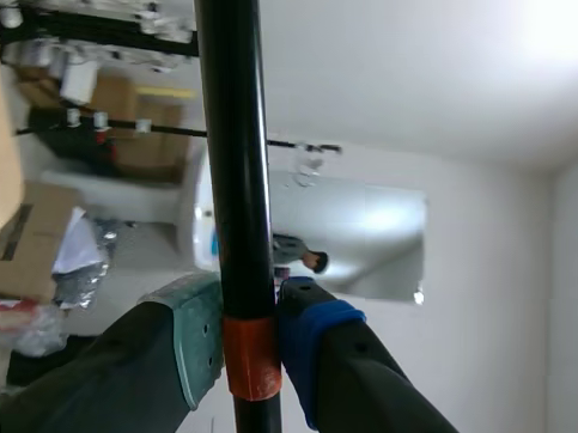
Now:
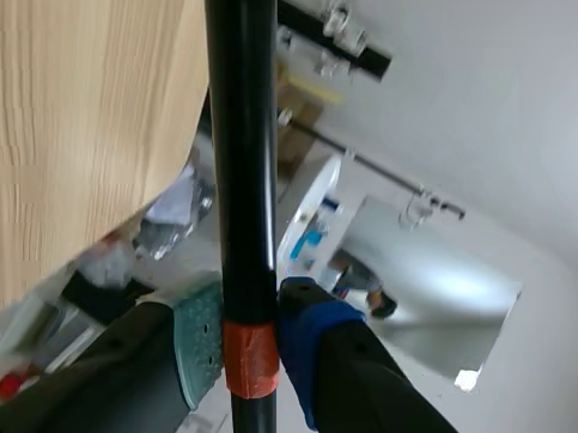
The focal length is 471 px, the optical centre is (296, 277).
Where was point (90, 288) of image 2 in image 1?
[32, 361]
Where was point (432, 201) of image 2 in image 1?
[309, 149]
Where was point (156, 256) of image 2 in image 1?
[83, 304]
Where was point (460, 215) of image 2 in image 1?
[336, 150]
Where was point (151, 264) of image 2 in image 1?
[81, 313]
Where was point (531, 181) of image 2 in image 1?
[391, 97]
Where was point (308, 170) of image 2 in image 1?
[192, 167]
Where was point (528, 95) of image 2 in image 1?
[350, 21]
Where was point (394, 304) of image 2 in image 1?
[326, 259]
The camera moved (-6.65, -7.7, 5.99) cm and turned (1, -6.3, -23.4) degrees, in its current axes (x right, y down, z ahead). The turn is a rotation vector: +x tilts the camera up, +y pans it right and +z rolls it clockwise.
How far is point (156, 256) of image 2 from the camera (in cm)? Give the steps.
Match in image 1: (83, 304)
Lens distortion: small
Corrected for the turn = (83, 304) rotated by (-1, 6.3, 23.4) degrees = (146, 238)
Shift in y = 238 - 256 = -18 px
Pixels from centre = 238 - 277 = -39 px
Depth = (focal length * move down - pixels from centre * move ahead) / shift = (471 * (-7.7) - (-39) * 5.99) / (-18) = (-3626.7 - (-233.61)) / (-18) = -3393.09 / (-18) = 188.5 cm
